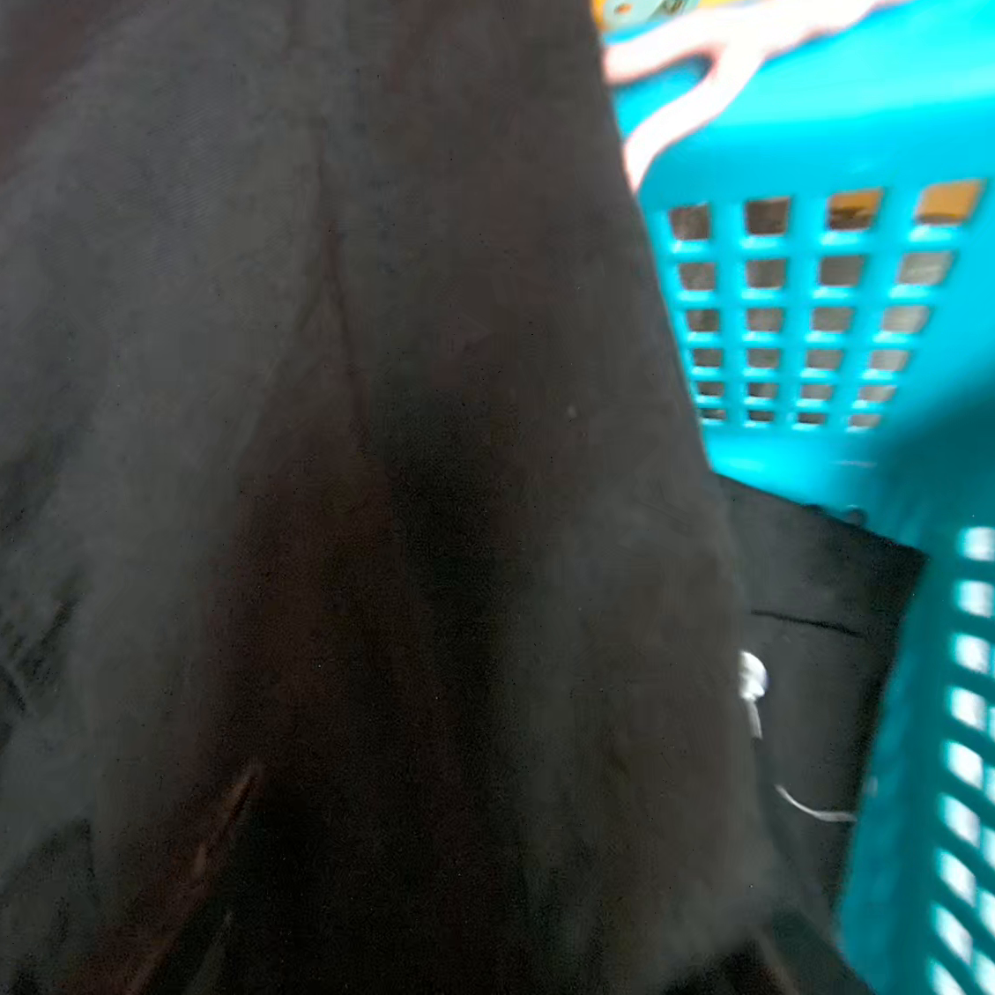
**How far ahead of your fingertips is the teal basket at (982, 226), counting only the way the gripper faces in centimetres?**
2 cm.

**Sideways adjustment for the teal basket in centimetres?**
Right: 7 cm.

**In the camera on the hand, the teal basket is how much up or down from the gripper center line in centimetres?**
Up: 8 cm.

